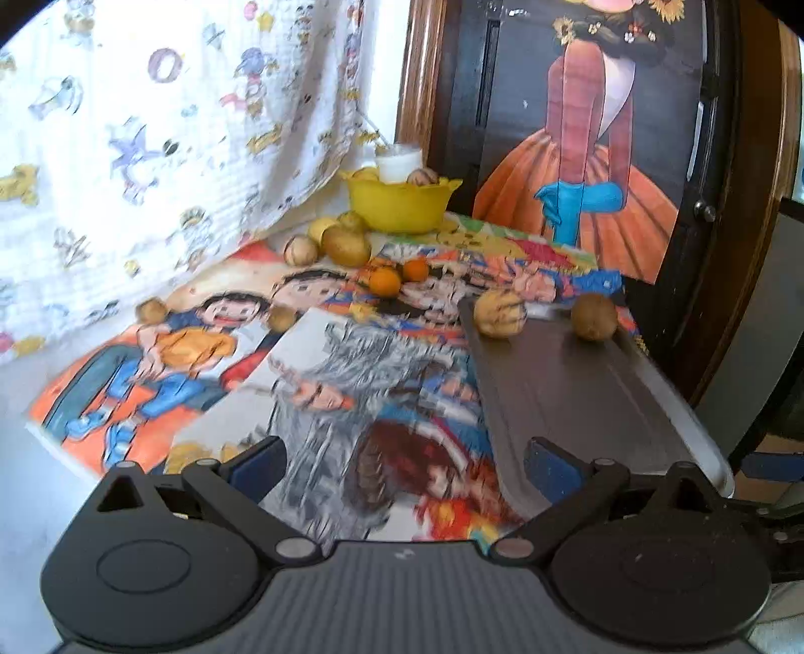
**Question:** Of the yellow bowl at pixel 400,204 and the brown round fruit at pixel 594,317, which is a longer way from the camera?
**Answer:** the yellow bowl

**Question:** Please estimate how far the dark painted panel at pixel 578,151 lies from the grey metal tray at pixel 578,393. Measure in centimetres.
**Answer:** about 79.2 centimetres

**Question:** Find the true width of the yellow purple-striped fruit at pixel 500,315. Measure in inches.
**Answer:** about 2.0 inches

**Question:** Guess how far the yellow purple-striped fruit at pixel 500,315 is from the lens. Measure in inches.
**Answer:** about 13.3 inches

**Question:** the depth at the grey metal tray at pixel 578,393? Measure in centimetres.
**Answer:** about 29.7 centimetres

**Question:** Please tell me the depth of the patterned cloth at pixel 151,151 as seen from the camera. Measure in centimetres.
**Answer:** about 21.4 centimetres

